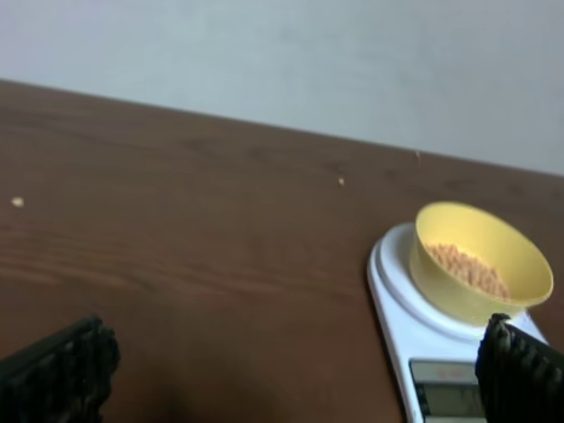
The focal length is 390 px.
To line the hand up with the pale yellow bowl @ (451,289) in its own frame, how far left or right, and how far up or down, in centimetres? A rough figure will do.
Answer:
To center the pale yellow bowl @ (451,289) on the tool axis, the gripper moves 11cm to the right and 12cm down.
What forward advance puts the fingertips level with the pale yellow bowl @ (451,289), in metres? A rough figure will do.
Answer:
0.17m ahead.
